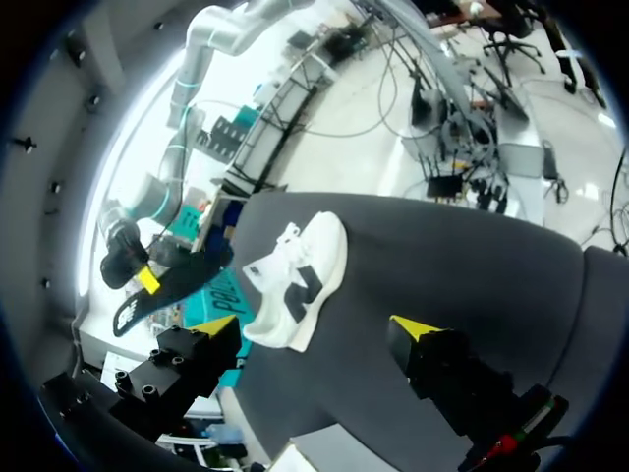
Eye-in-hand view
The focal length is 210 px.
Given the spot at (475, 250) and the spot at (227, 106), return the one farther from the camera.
the spot at (227, 106)
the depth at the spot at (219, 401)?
approximately 2.18 metres
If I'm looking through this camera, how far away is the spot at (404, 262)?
approximately 0.29 metres
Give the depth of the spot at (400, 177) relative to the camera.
approximately 1.32 metres
